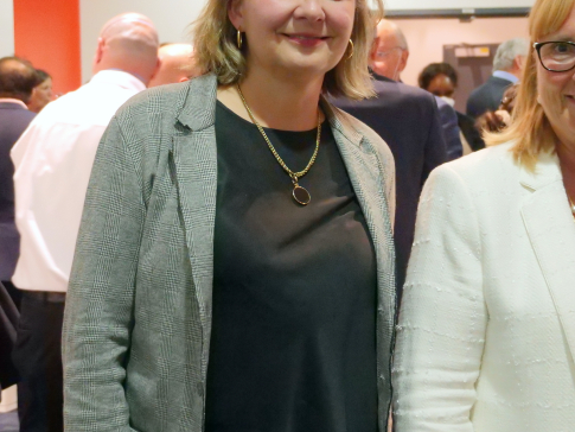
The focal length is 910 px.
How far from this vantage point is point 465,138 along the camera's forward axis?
5.67m

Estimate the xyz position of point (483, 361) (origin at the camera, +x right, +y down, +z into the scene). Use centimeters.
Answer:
(35, 26, 162)

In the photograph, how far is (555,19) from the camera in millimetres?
1629

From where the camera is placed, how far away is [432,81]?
6911mm

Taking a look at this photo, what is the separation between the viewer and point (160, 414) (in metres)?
1.58

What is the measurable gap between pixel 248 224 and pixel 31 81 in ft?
12.4

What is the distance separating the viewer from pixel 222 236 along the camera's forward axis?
1558 millimetres

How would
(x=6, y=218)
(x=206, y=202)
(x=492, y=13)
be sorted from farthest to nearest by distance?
(x=492, y=13), (x=6, y=218), (x=206, y=202)

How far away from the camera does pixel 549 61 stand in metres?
1.64

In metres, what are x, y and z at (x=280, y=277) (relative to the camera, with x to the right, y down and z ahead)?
(-0.01, 0.10, 1.55)

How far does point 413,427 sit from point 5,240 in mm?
3363

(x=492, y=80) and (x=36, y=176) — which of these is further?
(x=492, y=80)

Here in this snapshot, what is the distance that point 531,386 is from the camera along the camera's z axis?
1.55 metres

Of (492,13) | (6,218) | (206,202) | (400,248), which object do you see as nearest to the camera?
(206,202)

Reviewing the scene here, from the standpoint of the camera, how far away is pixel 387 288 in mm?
1673

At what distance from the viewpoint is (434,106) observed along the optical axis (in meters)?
3.22

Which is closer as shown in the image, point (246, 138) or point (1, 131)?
point (246, 138)

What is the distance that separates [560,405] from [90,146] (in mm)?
2173

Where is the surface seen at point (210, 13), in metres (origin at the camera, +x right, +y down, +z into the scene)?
(-0.14, -0.38, 1.71)

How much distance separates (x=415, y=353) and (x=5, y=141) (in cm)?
344

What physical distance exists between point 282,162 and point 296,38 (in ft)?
0.73

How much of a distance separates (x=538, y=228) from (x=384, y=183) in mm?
342
